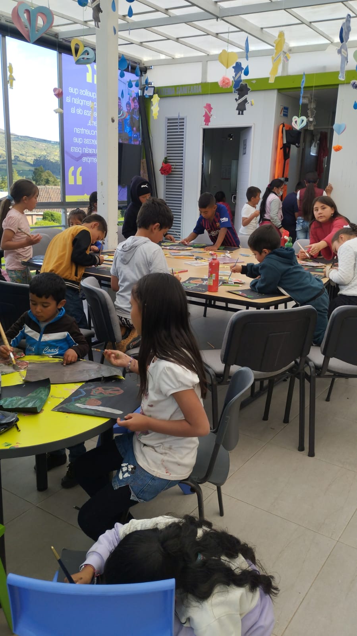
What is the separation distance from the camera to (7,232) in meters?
3.83

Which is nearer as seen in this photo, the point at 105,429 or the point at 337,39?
the point at 105,429

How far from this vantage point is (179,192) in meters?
9.23

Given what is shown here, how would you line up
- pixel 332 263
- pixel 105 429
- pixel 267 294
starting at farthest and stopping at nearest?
pixel 332 263 > pixel 267 294 > pixel 105 429

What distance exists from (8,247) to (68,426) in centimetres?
278

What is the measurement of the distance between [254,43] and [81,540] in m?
7.86

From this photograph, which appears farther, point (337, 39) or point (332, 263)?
point (337, 39)

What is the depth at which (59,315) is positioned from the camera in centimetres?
223

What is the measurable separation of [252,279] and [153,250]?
1.03 metres

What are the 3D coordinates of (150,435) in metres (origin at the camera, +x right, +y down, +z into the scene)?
(-0.10, 0.40, 1.61)

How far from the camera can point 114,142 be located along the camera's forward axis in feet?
16.2

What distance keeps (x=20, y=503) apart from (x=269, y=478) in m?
1.23

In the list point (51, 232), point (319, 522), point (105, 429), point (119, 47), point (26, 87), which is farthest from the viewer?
point (119, 47)

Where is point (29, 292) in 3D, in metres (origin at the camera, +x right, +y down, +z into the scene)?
(-0.71, -0.12, 2.27)

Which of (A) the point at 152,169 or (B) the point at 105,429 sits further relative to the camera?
(A) the point at 152,169

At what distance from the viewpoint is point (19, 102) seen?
21.9 feet

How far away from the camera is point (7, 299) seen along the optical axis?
280cm

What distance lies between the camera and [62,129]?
7.45 m

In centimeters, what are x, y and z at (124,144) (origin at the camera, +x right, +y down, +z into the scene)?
(-97, -312, 859)

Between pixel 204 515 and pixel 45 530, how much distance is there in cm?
70

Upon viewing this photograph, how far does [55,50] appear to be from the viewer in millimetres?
7168

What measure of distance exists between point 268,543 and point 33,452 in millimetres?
1184

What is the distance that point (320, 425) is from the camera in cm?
307
